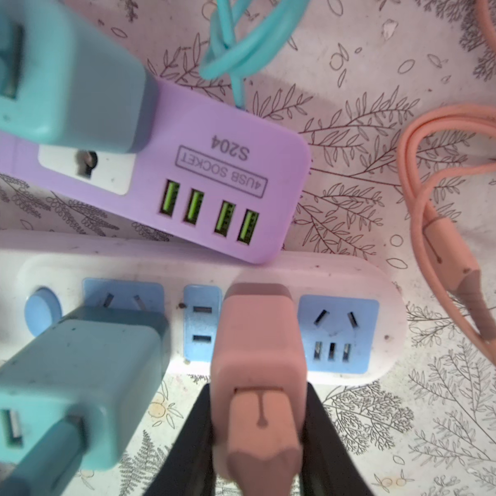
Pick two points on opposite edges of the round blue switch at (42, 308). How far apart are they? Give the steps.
Real span ≈ 1.6 cm
Endpoints: (25, 322), (57, 298)
Span in the image = √((57 - 25)² + (322 - 298)²) = 40 px
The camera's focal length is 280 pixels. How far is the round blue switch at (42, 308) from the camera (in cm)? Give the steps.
Distance = focal length · real span / span in the image = 280 · 1.6 / 40 = 11.2 cm
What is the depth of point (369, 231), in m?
0.138
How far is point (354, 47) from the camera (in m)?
0.120
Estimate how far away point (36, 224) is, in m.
0.139
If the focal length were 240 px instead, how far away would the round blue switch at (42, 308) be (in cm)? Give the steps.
Distance = focal length · real span / span in the image = 240 · 1.6 / 40 = 9.6 cm
